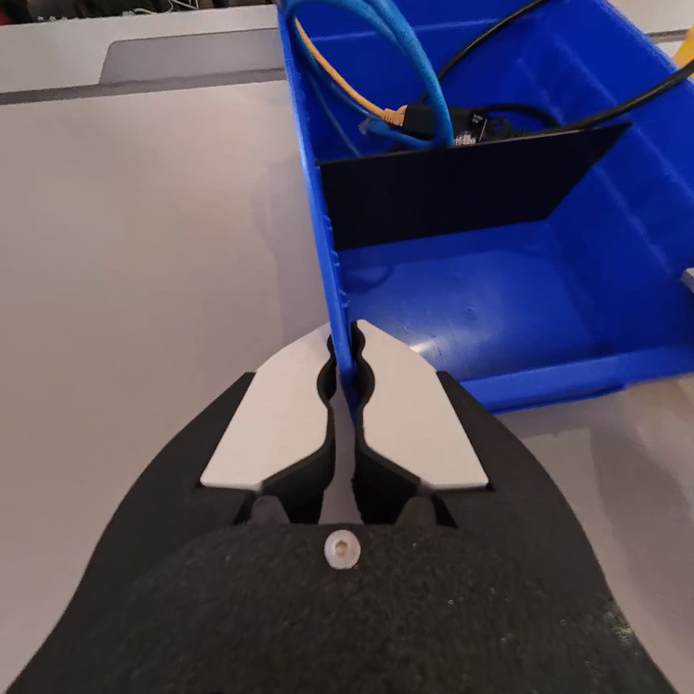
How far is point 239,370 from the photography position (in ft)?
0.671

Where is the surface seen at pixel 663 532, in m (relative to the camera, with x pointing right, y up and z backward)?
(0.181, -0.106, -0.166)

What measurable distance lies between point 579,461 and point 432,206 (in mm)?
192

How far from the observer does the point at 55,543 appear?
16.6cm

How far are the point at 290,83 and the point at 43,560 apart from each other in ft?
0.949

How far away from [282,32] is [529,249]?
0.221m

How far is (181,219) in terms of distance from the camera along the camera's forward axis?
25.7 cm

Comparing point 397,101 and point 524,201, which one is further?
point 397,101

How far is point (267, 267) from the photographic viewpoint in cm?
23.8

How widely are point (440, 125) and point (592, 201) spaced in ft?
0.443

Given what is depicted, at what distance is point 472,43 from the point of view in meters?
0.224

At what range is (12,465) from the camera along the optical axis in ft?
0.597

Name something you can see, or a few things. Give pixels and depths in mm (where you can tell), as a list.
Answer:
- pale grey table [150, 262]: 240 mm
- blue bin [507, 330]: 211 mm
- orange cord [338, 78]
- black divider [450, 188]: 196 mm

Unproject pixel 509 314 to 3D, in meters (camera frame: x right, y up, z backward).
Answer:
(0.120, 0.024, -0.216)

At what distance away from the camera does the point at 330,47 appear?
223 millimetres

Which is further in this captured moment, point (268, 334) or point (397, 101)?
point (397, 101)

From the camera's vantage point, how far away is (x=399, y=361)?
0.100m

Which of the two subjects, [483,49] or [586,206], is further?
[483,49]
